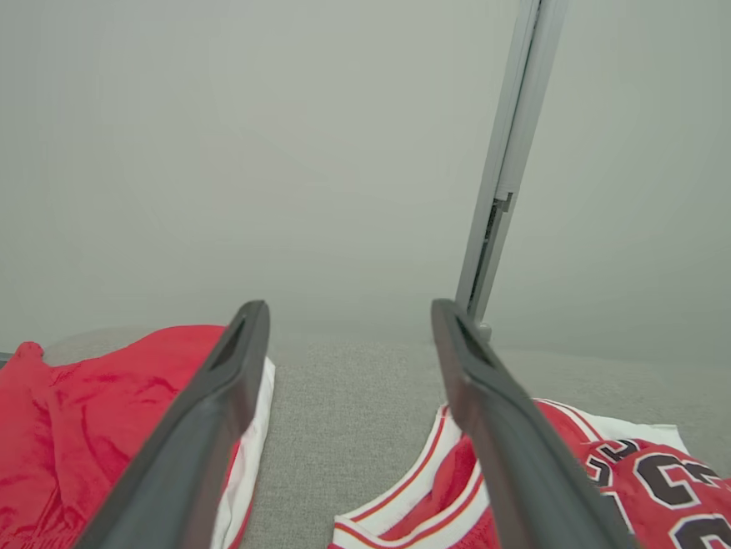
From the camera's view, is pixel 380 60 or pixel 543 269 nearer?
pixel 380 60

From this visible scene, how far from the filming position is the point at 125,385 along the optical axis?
0.328 m

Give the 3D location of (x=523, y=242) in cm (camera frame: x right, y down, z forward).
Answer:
(29.0, -5.8, 74.8)

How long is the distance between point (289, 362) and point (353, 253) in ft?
1.208

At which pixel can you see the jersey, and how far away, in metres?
(659,499), 0.239 metres

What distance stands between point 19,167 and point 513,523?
87.2cm

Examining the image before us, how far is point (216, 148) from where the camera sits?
0.664m

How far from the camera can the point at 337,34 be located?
2.015ft

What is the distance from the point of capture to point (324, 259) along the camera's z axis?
744mm

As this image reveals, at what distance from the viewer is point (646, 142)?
69.3cm

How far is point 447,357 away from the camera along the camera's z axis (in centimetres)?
9.0

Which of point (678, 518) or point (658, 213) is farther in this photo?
point (658, 213)

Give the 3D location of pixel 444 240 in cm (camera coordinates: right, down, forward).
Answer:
(14.4, -6.1, 74.3)

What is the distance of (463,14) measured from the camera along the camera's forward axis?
0.615 m

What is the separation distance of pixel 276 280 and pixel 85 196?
0.353 metres

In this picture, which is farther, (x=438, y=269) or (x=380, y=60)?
(x=438, y=269)

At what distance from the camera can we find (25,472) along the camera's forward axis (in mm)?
236

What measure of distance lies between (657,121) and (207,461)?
0.855 metres
